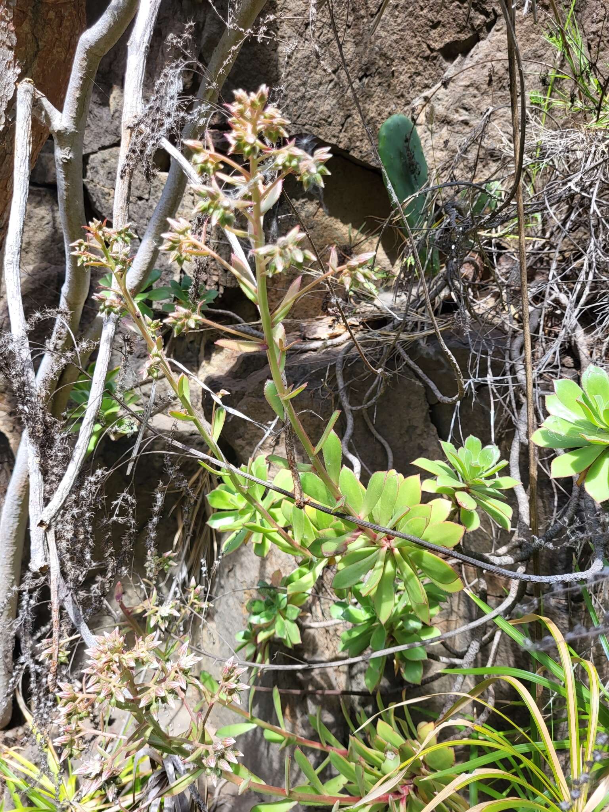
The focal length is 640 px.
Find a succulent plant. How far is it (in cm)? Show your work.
Pixel: (403, 163)
Opposite edges: (393, 115), (416, 226)
Apparent size = √((416 − 393)² + (226 − 115)²) = 113 px
Real size ≈ 13.1 cm
Depth = focal length × real size / apparent size = 640 × 13.1 / 113 = 74.2 cm
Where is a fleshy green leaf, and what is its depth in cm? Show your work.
Pixel: (385, 590)
Opposite edges: (383, 625), (391, 555)
Apparent size = √((391 − 383)² + (625 − 555)²) = 70 px
Real size ≈ 6.0 cm
Depth = focal length × real size / apparent size = 640 × 6.0 / 70 = 54.9 cm
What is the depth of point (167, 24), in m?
0.88
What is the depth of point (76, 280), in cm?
75.3
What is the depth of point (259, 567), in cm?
85.2
